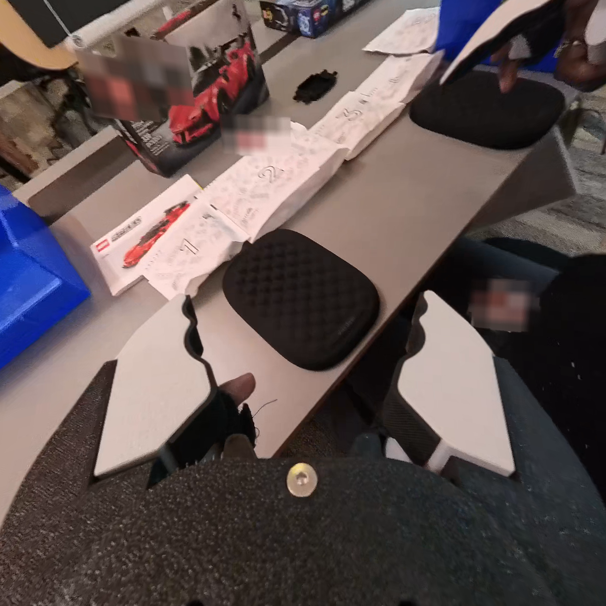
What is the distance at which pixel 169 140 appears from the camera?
421 millimetres

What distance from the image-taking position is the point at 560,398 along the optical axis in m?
0.22

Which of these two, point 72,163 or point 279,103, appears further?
point 72,163

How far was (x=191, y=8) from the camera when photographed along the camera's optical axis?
1.200 ft

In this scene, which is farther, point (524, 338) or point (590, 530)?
point (524, 338)

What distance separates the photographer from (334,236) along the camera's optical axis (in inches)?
12.91

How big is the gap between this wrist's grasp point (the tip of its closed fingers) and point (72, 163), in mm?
693

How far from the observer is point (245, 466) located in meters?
0.05

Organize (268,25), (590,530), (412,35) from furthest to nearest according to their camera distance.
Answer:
(268,25)
(412,35)
(590,530)

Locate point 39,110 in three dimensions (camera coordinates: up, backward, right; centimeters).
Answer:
(190.7, -252.0, -260.7)

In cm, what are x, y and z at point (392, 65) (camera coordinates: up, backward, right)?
(43.1, -46.1, 16.3)

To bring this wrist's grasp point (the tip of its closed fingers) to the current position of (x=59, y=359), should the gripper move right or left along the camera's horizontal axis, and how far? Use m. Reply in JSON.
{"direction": "left", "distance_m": 0.314}

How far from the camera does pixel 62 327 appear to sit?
350 mm

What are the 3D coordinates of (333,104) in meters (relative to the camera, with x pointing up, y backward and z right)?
(0.351, -0.451, 0.055)

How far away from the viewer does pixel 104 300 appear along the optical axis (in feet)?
1.17

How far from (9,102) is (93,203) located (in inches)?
161.77

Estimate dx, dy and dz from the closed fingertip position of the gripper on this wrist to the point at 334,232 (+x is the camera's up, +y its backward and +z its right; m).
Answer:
(0.084, -0.186, 0.041)

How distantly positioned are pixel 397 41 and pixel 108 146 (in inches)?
24.41

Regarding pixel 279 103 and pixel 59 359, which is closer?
pixel 59 359

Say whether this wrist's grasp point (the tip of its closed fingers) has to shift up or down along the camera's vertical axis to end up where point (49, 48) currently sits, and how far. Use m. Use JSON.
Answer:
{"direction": "up", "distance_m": 0.345}

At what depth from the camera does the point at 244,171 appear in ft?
1.26

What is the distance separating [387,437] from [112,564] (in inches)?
10.58

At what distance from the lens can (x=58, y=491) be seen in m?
0.05

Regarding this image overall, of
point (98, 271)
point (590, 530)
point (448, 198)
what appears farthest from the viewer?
point (98, 271)

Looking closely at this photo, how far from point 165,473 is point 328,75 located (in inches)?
24.87

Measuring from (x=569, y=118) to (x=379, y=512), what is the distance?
0.92m

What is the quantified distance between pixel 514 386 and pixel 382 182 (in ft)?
1.12
